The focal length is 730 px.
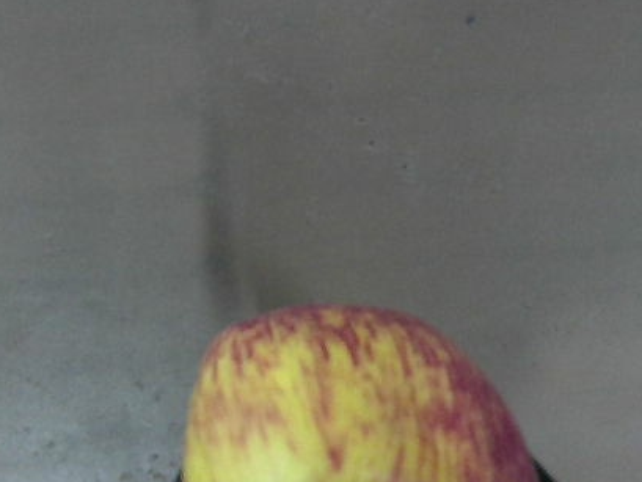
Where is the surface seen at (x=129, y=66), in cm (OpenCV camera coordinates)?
(-4.3, -3.9, 16.0)

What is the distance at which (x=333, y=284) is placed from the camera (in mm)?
170

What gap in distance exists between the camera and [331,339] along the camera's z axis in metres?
0.113

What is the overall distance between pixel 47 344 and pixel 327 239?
69 millimetres

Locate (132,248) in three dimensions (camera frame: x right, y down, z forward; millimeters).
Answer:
(-43, 2, 166)

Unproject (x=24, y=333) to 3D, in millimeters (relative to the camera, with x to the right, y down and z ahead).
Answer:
(-69, 21, 168)

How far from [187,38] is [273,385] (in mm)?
87

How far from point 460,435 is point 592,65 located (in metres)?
0.101

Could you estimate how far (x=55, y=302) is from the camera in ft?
0.549

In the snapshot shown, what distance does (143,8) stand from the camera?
15.8 centimetres

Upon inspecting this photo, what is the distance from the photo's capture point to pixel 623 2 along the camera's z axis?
0.164m

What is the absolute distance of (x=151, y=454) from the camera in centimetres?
17.4

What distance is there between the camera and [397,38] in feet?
0.531

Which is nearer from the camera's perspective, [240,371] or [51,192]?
[240,371]

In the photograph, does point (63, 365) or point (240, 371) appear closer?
point (240, 371)

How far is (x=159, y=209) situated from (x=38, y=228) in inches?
1.10

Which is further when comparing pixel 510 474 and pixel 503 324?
pixel 503 324

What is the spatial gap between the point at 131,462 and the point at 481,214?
10.1cm

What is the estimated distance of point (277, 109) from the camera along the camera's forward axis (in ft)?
0.535

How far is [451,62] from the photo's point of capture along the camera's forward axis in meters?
0.164

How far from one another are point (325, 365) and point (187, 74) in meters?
0.082
